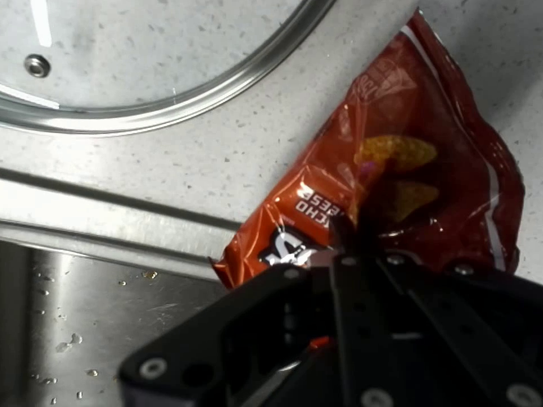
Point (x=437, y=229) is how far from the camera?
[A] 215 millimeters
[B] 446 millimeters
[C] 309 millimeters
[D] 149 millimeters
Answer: [D]
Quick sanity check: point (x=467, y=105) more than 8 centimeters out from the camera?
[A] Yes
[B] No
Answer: [A]
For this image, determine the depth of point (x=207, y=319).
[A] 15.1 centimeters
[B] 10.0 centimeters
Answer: [B]
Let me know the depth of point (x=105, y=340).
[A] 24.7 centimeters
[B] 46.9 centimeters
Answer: [B]
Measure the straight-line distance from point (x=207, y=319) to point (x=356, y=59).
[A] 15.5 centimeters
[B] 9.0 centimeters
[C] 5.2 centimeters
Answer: [A]
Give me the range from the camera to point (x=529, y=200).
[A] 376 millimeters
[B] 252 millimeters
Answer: [B]
